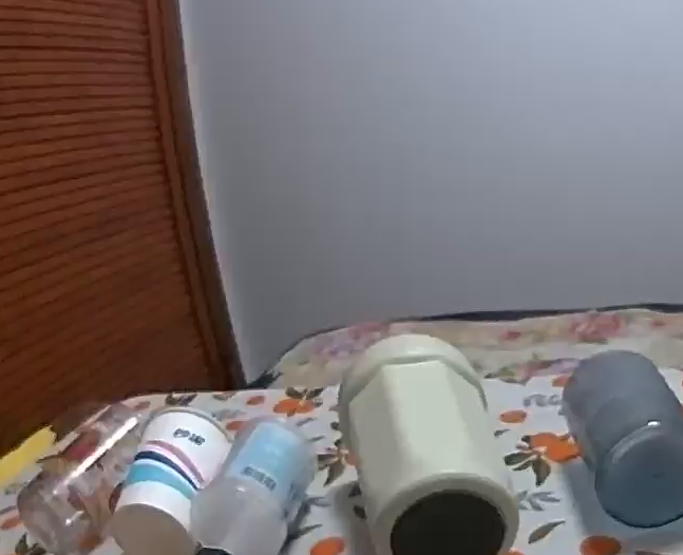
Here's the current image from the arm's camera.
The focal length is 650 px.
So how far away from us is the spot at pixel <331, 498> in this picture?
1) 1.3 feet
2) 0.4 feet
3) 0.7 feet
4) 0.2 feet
1)
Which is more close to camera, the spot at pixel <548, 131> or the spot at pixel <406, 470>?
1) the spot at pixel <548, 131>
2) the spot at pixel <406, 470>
2)
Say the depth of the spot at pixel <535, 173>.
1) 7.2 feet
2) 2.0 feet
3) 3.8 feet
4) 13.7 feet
1)
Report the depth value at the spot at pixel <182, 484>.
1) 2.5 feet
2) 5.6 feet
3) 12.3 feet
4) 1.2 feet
4)
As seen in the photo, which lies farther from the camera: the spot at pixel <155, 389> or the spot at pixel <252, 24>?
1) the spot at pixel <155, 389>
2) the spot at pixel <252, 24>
2)
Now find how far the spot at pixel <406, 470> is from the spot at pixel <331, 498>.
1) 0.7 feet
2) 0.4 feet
2)
